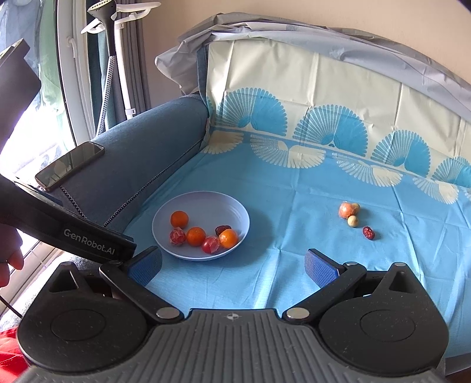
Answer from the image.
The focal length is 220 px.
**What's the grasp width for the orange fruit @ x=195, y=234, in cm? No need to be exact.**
4 cm

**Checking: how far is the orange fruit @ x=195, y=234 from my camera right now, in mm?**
402 mm

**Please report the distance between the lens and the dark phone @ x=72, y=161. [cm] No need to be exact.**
35 cm

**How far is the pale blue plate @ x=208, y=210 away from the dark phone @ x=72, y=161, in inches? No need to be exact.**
12 in

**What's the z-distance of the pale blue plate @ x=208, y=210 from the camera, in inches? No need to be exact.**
19 in

